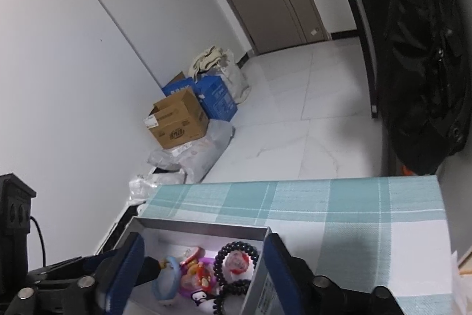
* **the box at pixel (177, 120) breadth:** 29.2 cm
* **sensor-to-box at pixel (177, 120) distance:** 107.4 cm
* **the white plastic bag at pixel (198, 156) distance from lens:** 106.4 cm
